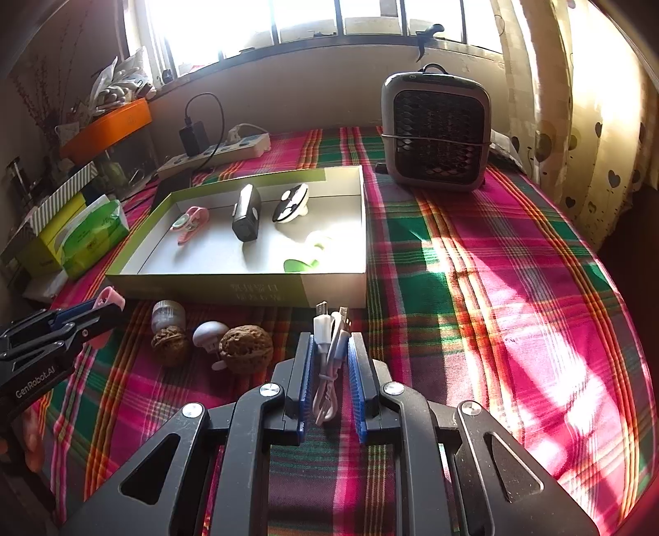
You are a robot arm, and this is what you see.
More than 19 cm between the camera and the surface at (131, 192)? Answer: yes
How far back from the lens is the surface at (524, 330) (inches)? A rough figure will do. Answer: The camera is 5 in from the surface at (524, 330).
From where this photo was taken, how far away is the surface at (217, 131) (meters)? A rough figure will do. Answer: Approximately 0.51 m.
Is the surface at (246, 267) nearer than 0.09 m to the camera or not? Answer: no
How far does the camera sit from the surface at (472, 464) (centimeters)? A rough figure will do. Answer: The surface at (472, 464) sits about 4 cm away.
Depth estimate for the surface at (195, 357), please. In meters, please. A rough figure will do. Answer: It's 0.15 m away.
